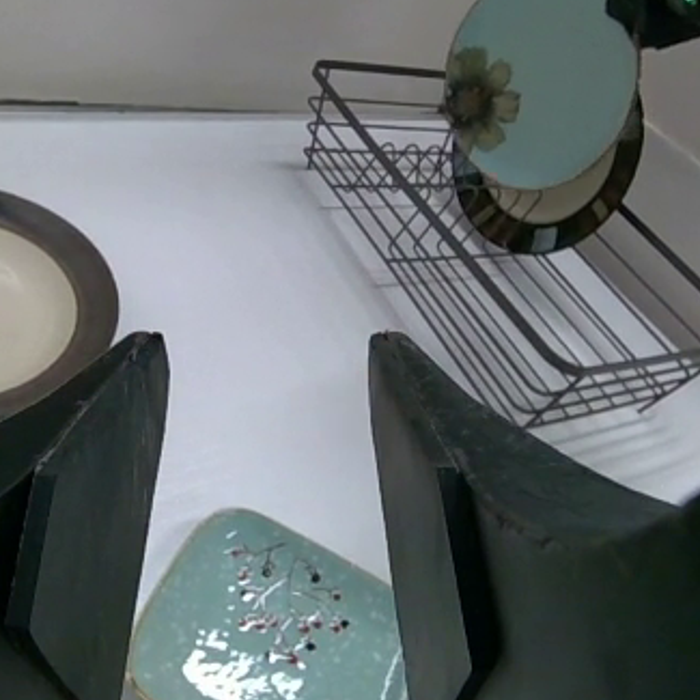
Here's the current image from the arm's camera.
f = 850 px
**How far should the end effector advance along its axis to be level with the oblong plate at x=270, y=640?**
4.4 centimeters

